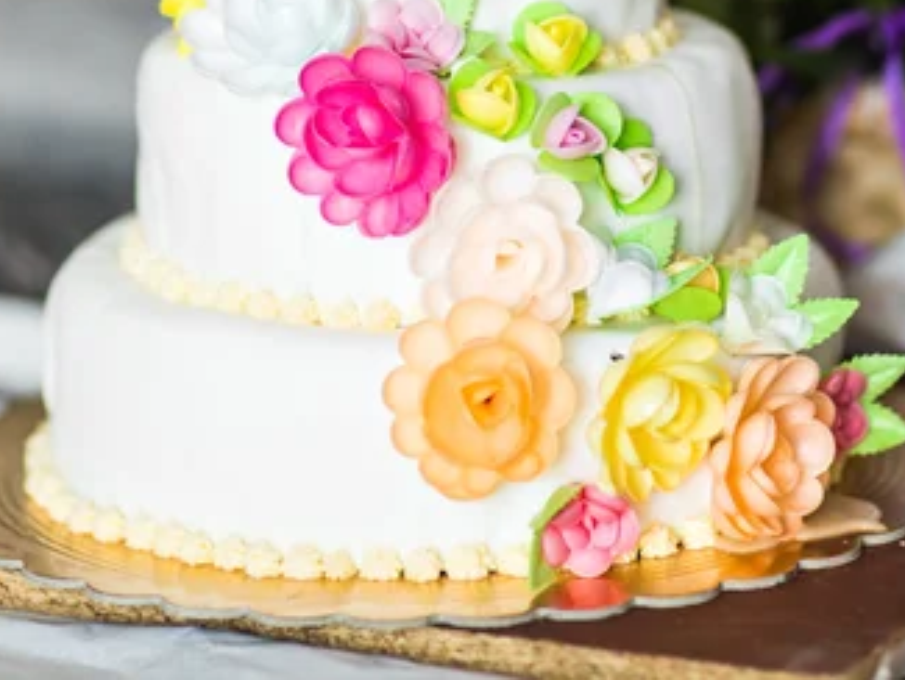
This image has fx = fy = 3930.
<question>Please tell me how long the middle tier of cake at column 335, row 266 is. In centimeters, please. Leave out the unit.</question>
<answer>24</answer>
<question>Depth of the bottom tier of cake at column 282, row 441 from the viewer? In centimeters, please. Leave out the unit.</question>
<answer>146</answer>
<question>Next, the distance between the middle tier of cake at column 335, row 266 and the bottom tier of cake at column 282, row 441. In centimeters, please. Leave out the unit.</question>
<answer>7</answer>
